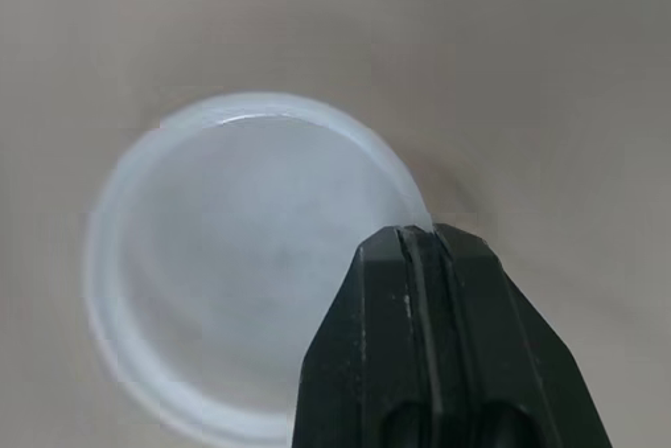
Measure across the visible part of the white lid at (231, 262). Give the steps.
Physical span ≈ 7.2 cm
Edges: (143, 403), (330, 107)
Span in pixels = √((330 − 143)² + (403 − 107)²) = 350 px
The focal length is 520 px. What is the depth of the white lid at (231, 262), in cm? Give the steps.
Distance = focal length × physical span ÷ span in pixels = 520 × 7.2 ÷ 350 = 10.7 cm
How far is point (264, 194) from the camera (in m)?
0.11
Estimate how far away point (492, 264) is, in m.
0.07
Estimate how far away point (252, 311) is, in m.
0.11
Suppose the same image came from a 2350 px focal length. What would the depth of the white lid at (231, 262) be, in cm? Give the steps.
Distance = focal length × physical span ÷ span in pixels = 2350 × 7.2 ÷ 350 = 48.3 cm
